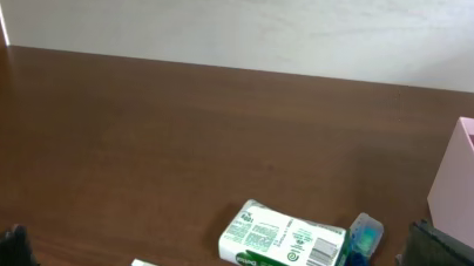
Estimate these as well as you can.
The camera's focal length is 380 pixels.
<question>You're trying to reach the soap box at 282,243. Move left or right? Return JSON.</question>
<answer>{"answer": "right"}</answer>
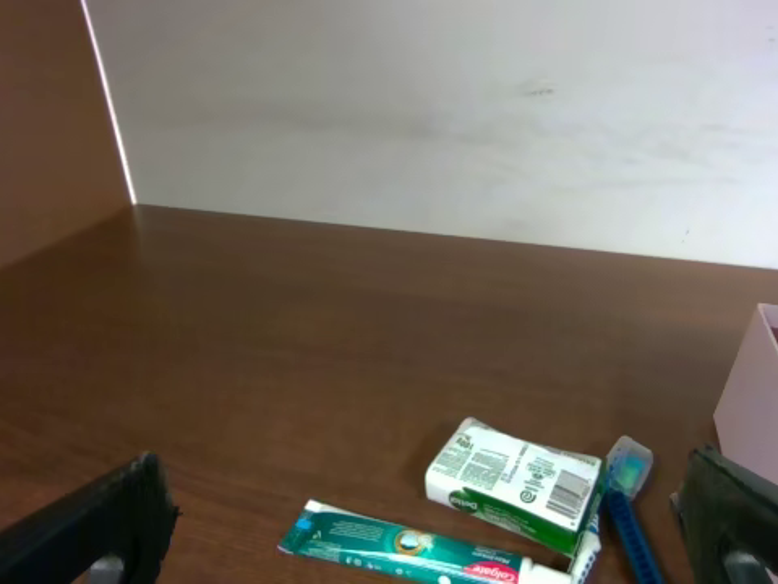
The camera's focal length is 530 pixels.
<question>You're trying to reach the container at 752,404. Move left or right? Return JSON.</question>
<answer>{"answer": "right"}</answer>
